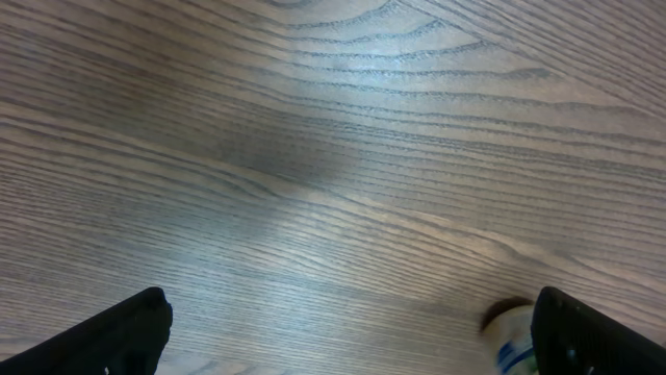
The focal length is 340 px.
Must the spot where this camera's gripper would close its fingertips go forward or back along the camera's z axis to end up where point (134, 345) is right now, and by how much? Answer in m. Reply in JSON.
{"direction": "back", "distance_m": 0.019}

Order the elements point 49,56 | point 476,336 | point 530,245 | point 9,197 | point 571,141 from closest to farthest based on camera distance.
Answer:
point 49,56, point 9,197, point 571,141, point 530,245, point 476,336

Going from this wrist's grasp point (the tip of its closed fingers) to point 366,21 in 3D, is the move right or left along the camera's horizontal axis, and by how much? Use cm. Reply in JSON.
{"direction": "right", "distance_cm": 1.9}

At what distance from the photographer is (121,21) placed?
17.9cm

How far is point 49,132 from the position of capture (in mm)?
192

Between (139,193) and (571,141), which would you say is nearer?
(139,193)

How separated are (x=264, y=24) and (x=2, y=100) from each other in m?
0.149

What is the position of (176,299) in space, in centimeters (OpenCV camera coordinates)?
(-11.5, 8.0, 24.3)

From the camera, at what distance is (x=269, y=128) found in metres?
0.210

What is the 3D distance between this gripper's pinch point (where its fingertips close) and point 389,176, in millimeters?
149

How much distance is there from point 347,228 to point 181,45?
15.4cm

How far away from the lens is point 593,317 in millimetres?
75

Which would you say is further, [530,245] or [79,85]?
[530,245]

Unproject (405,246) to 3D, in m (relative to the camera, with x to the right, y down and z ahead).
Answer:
(0.053, 0.044, 0.255)

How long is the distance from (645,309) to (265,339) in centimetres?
35.6

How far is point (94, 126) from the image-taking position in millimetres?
195

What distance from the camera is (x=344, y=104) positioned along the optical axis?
0.693 ft

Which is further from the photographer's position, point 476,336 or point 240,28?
point 476,336

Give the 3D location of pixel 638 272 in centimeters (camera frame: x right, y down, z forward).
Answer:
(27.3, 7.6, 30.1)

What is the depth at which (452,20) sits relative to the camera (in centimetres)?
20.3

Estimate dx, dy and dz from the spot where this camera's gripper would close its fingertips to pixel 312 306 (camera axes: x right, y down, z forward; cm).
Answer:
(-1.7, 5.8, 16.7)

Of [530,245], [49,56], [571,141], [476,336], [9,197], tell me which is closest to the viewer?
[49,56]

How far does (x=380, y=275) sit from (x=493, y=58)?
0.171 meters

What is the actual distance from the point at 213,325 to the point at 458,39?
0.263 meters

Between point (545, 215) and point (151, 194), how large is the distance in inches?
11.31

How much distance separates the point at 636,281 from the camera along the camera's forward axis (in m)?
0.305

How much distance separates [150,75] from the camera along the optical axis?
190 millimetres
